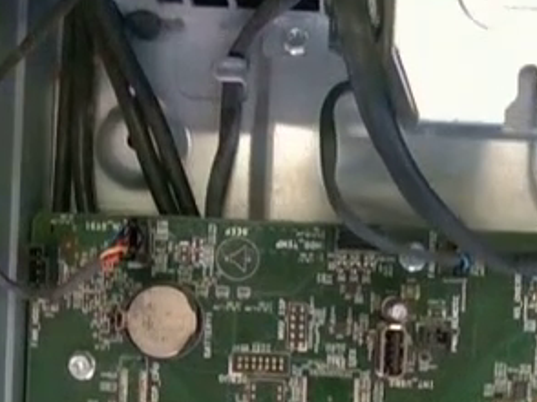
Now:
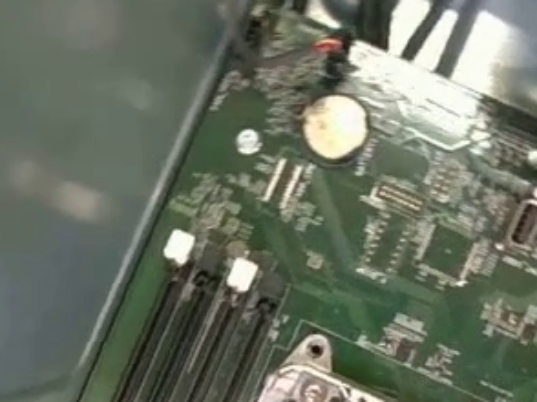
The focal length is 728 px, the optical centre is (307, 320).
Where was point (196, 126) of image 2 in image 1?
[22, 370]
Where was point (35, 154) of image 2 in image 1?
out of view
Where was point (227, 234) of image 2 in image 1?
out of view
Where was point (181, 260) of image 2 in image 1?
out of view
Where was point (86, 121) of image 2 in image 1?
out of view
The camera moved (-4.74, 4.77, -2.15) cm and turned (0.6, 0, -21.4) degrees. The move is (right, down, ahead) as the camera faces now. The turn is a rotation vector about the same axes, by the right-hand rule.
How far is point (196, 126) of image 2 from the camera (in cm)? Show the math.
Same point in image 1: (22, 370)
Lens distortion: small
With the camera's turn undone = (22, 370) rotated by (-0.6, 0, 21.4) degrees = (22, 270)
Shift in x = 22 - 196 = -174 px
Pixels from centre = 22 - 307 = -285 px
Depth = (focal length × move right - pixels from centre × move ahead) / shift = (728 × (-4.74) - (-285) × (-2.15)) / (-174) = (-3450.72 - 612.75) / (-174) = -4063.47 / (-174) = 23.4 cm
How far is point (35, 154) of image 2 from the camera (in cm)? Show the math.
Same point in image 1: out of view, so can't triangulate
Depth ≈ 13.7 cm
